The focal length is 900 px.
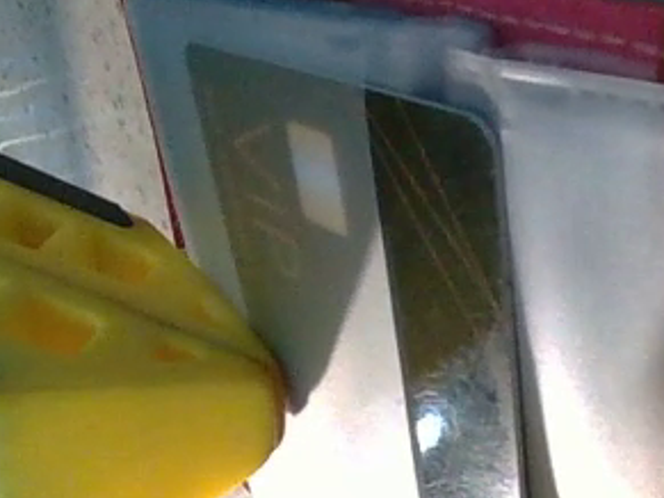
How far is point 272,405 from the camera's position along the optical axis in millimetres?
120

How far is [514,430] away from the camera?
84 millimetres

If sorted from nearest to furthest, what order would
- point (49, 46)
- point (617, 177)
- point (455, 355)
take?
point (617, 177) → point (455, 355) → point (49, 46)

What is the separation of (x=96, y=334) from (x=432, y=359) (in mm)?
44

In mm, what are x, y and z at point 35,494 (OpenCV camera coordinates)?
(-32, 27, 103)

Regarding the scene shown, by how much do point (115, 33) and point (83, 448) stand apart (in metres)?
0.086

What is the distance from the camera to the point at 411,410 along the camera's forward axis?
100 millimetres

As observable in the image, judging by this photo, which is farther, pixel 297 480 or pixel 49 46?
pixel 49 46

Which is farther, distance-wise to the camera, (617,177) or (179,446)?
(179,446)

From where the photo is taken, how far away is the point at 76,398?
0.335ft

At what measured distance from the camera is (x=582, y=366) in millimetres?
74

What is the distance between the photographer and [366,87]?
0.084 meters

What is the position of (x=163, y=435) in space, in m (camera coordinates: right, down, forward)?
(-0.020, 0.023, 0.111)

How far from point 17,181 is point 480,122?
0.286ft

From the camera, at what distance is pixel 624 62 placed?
2.40 inches

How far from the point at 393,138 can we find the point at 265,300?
4.6cm

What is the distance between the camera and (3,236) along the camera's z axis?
0.127 meters

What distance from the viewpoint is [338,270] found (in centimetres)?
10.1

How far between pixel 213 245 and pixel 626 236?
0.076 meters

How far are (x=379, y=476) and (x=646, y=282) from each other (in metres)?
0.059

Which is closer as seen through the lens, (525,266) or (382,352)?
(525,266)

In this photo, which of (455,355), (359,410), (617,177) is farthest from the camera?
(359,410)

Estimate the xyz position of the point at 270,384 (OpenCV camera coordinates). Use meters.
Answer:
(-0.008, 0.018, 0.120)
